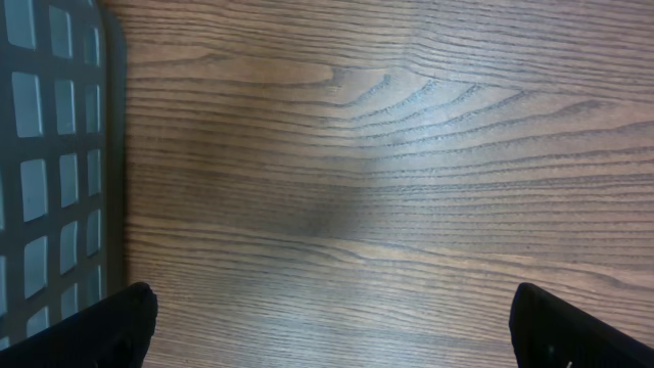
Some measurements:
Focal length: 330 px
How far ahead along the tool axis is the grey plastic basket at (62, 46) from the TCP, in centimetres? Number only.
9.7

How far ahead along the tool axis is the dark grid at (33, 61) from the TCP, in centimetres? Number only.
7.5

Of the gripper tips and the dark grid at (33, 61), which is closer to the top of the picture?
the dark grid at (33, 61)

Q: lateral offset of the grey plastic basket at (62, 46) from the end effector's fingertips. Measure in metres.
left: 0.125

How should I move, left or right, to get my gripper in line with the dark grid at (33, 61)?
left

